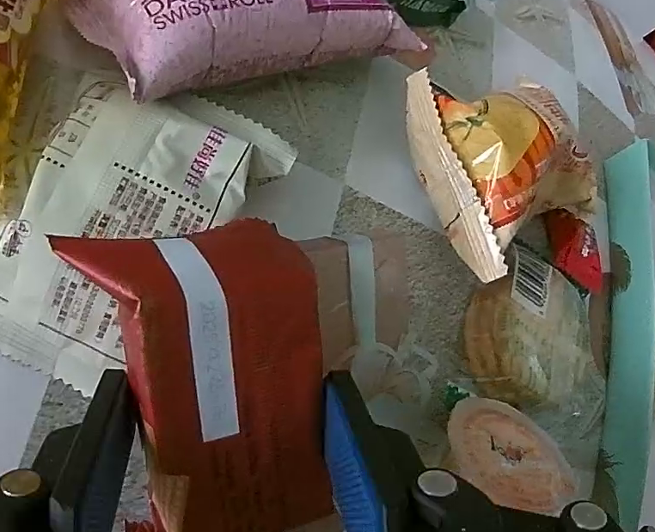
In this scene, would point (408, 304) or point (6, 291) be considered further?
point (408, 304)

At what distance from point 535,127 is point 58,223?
14.3cm

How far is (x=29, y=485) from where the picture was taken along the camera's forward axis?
2.78 inches

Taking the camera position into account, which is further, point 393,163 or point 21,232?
point 393,163

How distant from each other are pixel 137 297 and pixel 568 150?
0.502 ft

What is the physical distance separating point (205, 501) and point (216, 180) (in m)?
0.077

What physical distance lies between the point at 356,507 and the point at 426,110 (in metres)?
0.117

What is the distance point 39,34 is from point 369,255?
0.127 meters

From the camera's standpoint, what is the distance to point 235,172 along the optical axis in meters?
0.132

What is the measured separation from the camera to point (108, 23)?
0.121 m

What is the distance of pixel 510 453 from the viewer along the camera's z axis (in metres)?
0.146

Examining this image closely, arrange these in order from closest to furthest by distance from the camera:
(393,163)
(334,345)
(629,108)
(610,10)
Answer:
(334,345)
(393,163)
(629,108)
(610,10)

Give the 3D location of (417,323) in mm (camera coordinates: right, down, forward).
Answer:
(30, 19, 172)

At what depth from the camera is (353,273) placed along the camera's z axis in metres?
0.165

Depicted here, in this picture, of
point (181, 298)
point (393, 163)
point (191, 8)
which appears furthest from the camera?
point (393, 163)

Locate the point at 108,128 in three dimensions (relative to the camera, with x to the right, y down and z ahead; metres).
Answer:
(-0.053, -0.034, 0.120)

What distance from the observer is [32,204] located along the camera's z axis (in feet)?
0.363

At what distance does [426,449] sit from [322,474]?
5.9 centimetres

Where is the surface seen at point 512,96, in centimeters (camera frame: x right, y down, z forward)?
(6.4, -5.5, 16.4)

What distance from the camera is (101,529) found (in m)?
0.078

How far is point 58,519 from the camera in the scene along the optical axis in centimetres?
6.7

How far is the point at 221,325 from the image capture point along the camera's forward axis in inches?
4.02
